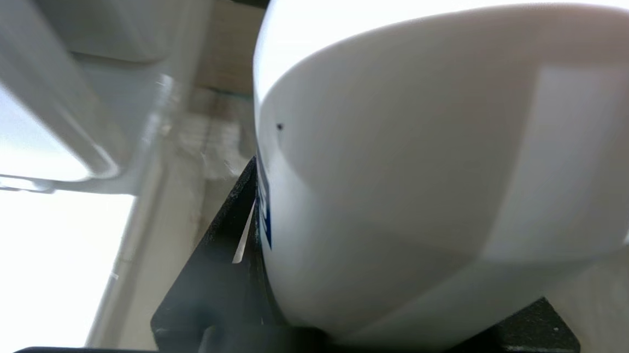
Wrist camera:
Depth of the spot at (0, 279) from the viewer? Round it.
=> ~20 cm
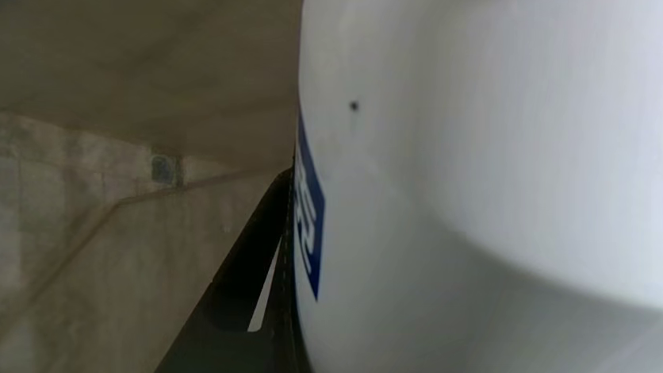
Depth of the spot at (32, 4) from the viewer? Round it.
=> ~63 cm
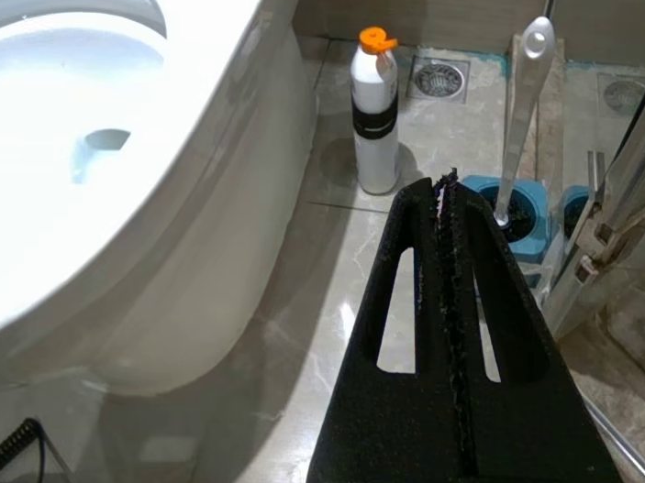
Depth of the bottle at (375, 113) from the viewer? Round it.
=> ~75 cm
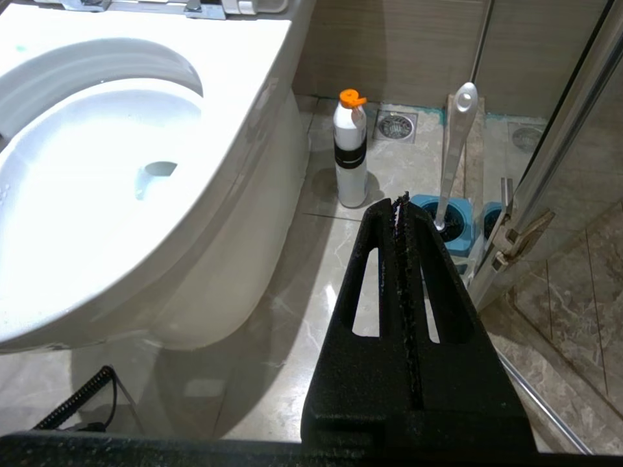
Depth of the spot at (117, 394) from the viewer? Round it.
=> ~76 cm
